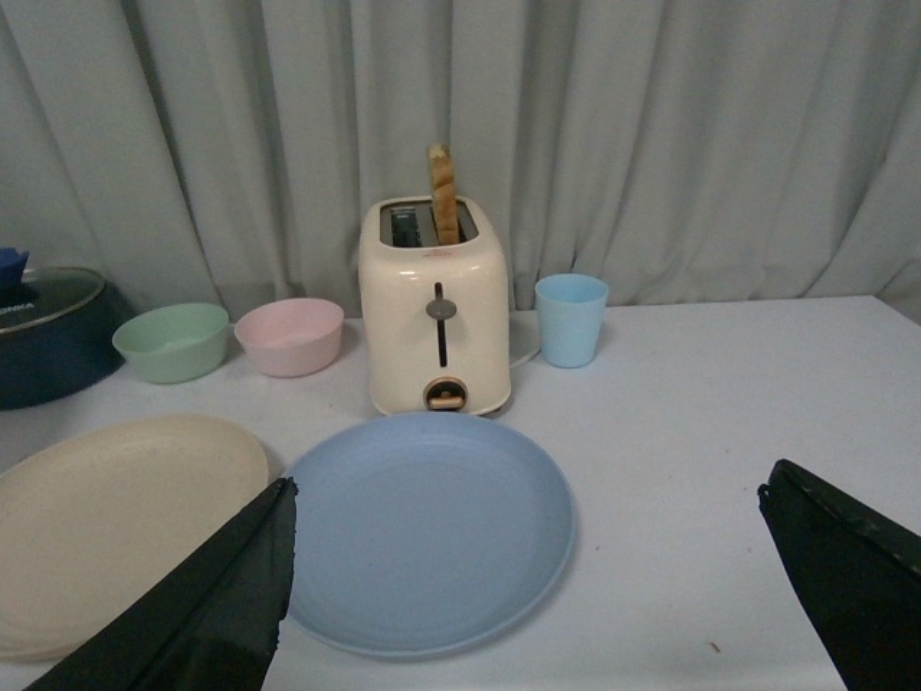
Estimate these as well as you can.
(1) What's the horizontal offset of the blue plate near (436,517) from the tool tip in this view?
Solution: 2.8 centimeters left or so.
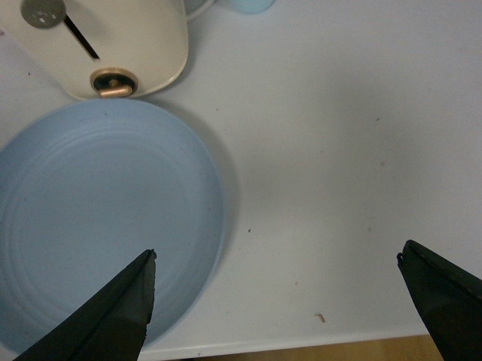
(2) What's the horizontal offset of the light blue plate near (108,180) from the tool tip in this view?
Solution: 13.5 centimeters left or so.
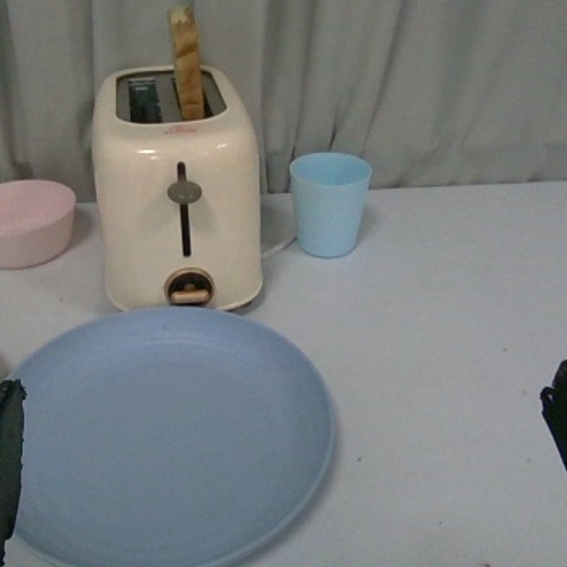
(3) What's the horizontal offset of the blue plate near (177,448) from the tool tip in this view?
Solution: 2.9 centimeters left or so.
